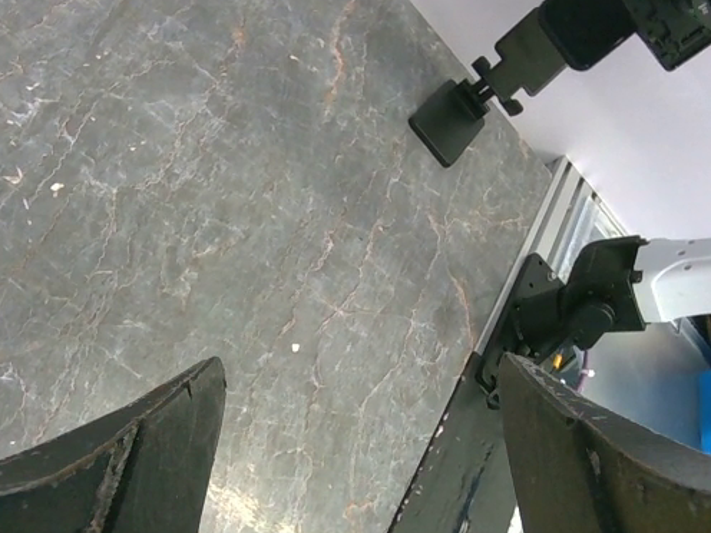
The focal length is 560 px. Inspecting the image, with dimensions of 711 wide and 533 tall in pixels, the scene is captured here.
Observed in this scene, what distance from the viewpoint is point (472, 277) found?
59.6 centimetres

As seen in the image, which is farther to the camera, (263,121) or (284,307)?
(263,121)

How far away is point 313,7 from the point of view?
0.595 meters

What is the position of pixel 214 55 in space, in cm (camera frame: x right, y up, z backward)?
(-12.3, 18.3, -49.9)

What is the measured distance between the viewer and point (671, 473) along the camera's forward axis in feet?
0.228

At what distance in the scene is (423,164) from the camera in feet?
2.012

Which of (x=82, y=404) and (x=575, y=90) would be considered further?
(x=575, y=90)

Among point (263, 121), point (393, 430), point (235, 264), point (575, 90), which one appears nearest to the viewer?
point (235, 264)

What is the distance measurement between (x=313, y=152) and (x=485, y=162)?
0.250 metres

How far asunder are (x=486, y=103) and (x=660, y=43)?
0.977ft

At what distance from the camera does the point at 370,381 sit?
47.5 cm

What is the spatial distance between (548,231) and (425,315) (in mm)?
264

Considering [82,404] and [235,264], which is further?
[235,264]

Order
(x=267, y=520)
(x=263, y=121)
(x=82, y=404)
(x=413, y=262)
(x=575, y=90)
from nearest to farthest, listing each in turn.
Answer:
(x=82, y=404) → (x=267, y=520) → (x=263, y=121) → (x=413, y=262) → (x=575, y=90)

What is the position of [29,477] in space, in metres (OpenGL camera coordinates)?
(-0.044, -0.028, -0.074)

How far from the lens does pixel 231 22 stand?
20.64 inches

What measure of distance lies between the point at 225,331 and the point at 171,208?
10.1 centimetres

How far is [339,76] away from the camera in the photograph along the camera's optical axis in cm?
58.3

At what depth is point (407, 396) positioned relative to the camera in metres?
0.493

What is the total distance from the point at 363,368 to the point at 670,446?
1.308 ft

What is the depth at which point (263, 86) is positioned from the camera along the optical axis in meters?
0.519

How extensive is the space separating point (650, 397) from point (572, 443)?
725mm

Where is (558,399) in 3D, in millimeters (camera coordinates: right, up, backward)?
(39, -25, -105)
